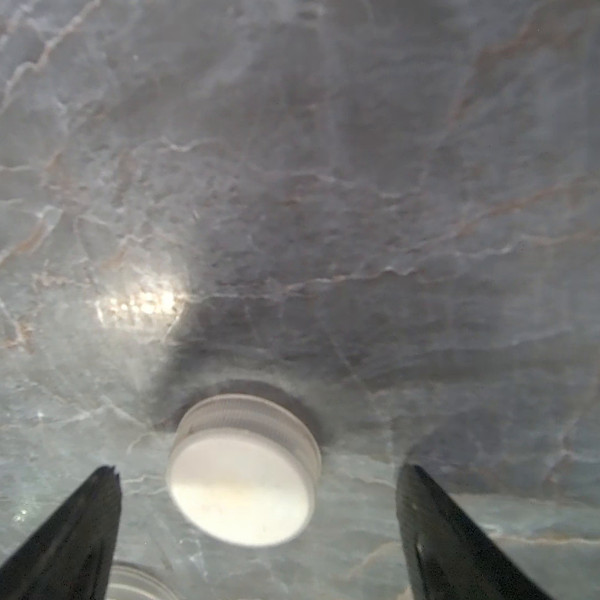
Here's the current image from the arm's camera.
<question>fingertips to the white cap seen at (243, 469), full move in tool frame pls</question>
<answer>Left: 4 mm, up: 8 mm and back: 0 mm</answer>
